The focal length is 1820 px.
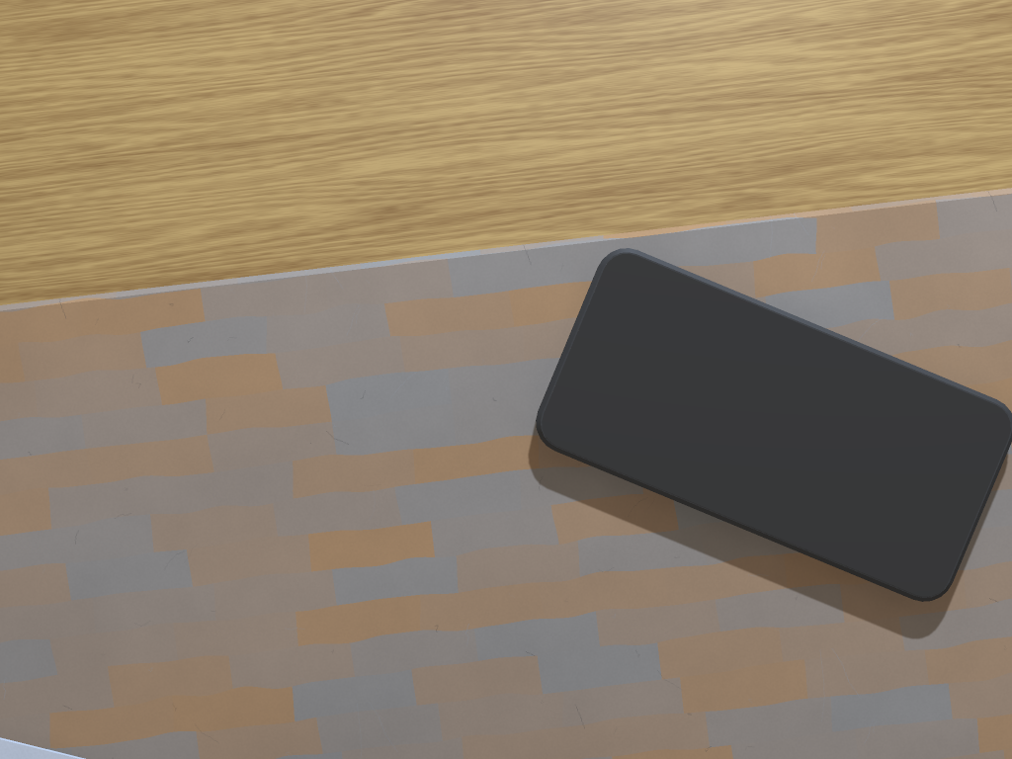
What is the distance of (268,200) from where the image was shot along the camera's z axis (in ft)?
4.719

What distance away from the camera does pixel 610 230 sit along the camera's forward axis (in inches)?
56.64

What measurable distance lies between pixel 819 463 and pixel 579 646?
104mm

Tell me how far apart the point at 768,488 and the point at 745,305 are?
0.207 ft

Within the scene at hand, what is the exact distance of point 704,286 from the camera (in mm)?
619

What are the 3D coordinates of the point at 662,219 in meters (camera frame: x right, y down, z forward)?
(0.124, -0.126, 1.438)

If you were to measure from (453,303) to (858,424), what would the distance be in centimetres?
14.5

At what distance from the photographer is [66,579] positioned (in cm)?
63.0

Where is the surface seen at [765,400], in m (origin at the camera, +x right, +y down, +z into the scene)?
(0.089, 0.007, 0.620)

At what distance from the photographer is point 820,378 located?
62.0 centimetres

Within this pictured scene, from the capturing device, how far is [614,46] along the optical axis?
1.436 m

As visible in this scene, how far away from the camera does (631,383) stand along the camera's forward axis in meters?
0.620

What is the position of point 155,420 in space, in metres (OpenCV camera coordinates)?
(-0.121, 0.014, 0.629)

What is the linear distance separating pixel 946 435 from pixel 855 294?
0.057 metres

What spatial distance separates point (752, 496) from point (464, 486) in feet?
0.324

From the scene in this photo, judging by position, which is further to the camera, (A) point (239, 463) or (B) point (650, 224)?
(B) point (650, 224)

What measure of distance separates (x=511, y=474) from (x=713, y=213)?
842 millimetres

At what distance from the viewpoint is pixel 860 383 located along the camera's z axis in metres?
0.620

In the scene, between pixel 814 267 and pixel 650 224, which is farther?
pixel 650 224

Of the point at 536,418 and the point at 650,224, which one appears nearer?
the point at 536,418

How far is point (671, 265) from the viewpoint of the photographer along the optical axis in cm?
62.1
